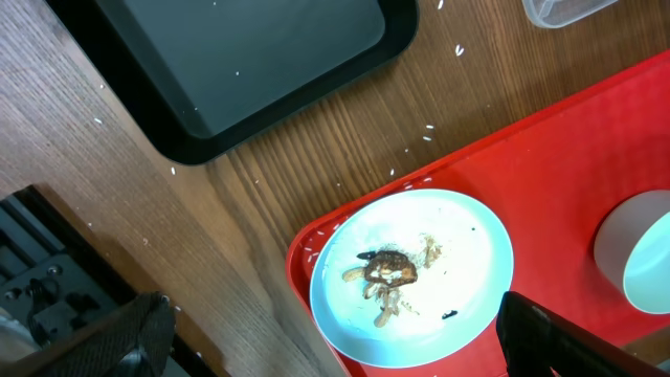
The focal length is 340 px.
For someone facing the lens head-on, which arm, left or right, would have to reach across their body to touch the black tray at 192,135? Left
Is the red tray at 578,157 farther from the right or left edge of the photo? Left
